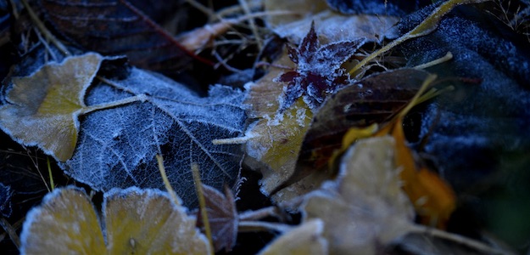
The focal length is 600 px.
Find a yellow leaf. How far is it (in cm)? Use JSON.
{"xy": [422, 184], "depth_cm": 22.1}
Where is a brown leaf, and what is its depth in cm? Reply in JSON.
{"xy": [354, 113], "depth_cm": 24.8}
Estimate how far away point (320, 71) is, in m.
0.280
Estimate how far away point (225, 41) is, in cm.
35.6
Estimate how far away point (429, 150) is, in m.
0.234
